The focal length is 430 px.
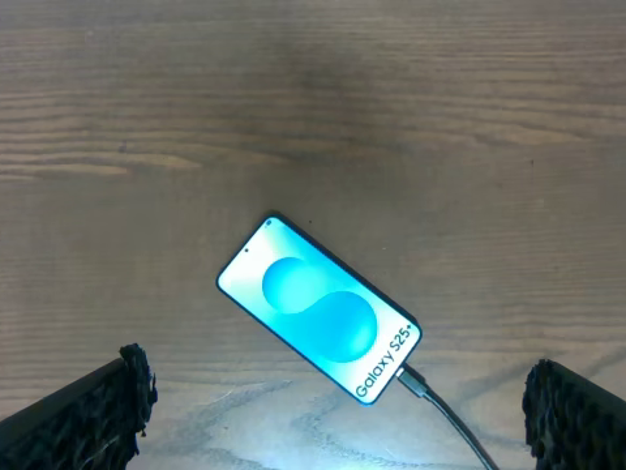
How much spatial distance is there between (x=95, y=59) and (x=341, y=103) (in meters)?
0.221

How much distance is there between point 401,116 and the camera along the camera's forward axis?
372 millimetres

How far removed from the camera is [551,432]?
8.7 centimetres

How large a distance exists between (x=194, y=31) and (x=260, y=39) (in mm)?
59

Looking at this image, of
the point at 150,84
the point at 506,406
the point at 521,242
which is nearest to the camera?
the point at 506,406

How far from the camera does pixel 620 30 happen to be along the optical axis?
38.5cm

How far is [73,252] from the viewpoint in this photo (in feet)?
1.160

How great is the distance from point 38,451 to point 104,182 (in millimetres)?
331

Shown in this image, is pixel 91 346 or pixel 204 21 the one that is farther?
pixel 204 21

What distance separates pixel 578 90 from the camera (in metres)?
0.374

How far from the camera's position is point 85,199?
1.186 ft

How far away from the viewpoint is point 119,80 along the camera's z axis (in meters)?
0.381

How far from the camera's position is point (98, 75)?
0.382m

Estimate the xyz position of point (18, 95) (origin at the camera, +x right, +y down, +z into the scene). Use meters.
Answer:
(-0.254, -0.120, 0.379)

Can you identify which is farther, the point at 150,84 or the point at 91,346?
the point at 150,84

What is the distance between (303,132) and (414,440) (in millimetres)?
267

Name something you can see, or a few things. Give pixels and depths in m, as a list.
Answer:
- phone (317, 311): 0.332 m

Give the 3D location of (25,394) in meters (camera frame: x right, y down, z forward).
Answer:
(-0.219, 0.122, 0.334)
